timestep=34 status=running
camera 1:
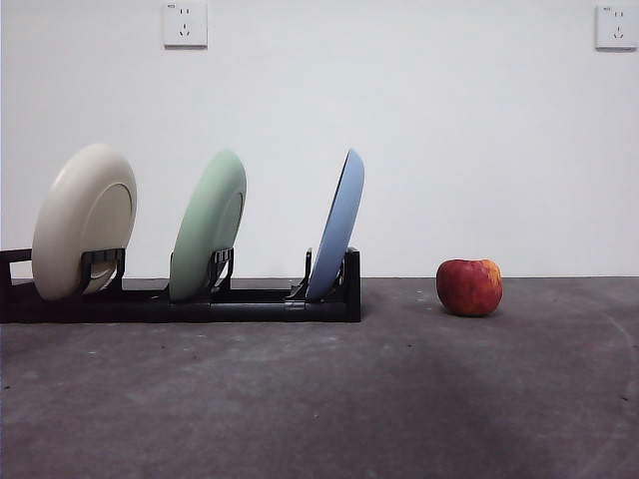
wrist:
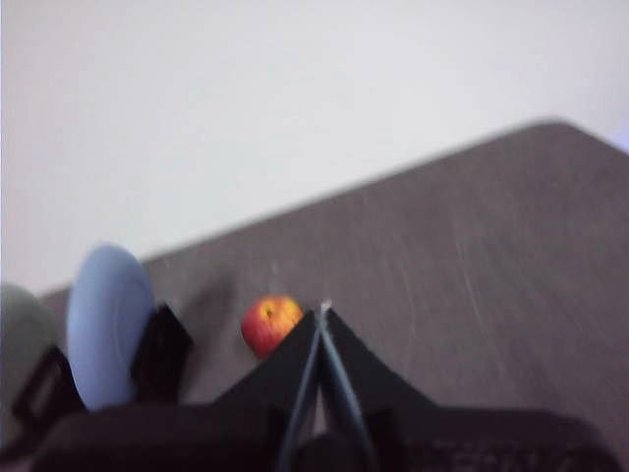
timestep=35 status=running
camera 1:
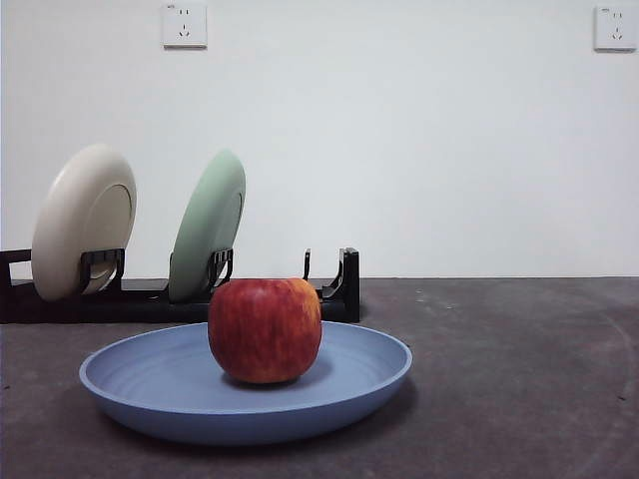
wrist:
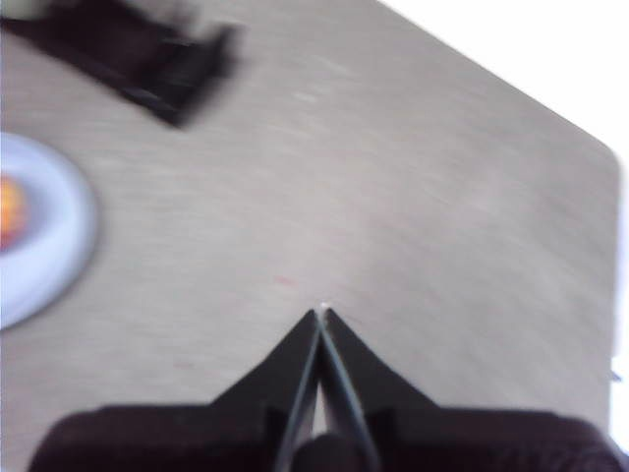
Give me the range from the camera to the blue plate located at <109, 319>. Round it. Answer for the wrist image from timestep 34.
It's roughly 45cm from the lens.
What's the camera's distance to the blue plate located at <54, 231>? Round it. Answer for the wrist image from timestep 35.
That's 43cm.
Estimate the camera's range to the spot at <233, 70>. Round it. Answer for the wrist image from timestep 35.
Looks like 58cm.
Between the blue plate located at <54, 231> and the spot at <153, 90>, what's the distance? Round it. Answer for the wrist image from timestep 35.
That's roughly 18cm.
